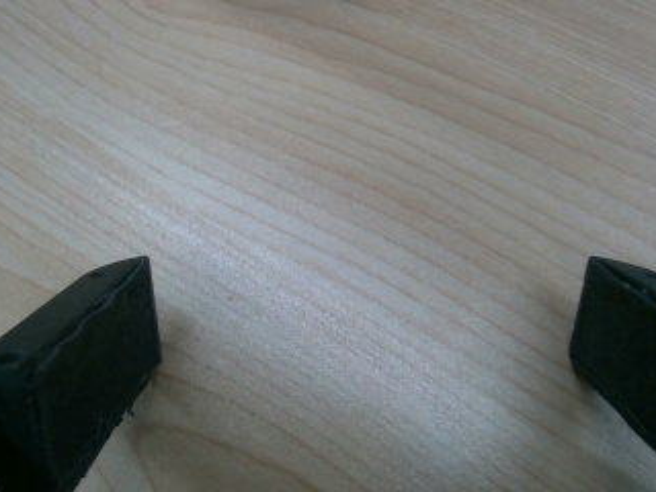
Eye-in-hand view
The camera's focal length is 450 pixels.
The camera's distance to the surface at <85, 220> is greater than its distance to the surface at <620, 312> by 4 cm.
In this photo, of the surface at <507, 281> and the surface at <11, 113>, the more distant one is the surface at <11, 113>.
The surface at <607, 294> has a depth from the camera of 8 cm.
